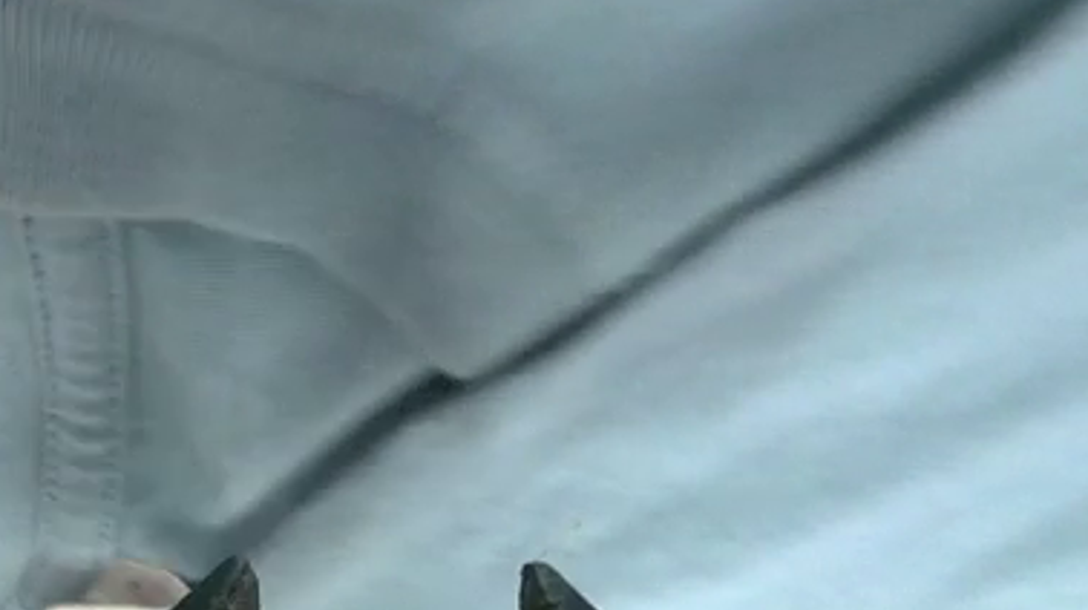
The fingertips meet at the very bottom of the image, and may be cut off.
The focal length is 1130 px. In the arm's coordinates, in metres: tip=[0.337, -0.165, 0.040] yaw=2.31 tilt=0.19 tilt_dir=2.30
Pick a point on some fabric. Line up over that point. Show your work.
Fabric: at (697, 168)
Where the gripper would land: (365, 493)
Gap right in the picture ≈ 0.039 m
Gap up in the picture ≈ 0.050 m
Picture right, in the arm's axes = (cos(yaw), sin(yaw)) = (cos(2.31), sin(2.31)) = (-0.674, 0.739)
Picture up, in the arm's axes = (-sin(yaw), cos(yaw)) = (-0.739, -0.674)
Move = gap right × picture right + gap up × picture up = 0.039 × (-0.674, 0.739) + 0.050 × (-0.739, -0.674) = (-0.063, -0.005) m
Target = tip + move = (0.337, -0.165) + (-0.063, -0.005) = (0.274, -0.170) m
Length of the move = √((-0.063)² + (-0.005)²) = 0.063 m
Lined up before the move (within 0.02 m)? 0.063 ≥ 0.02, so no
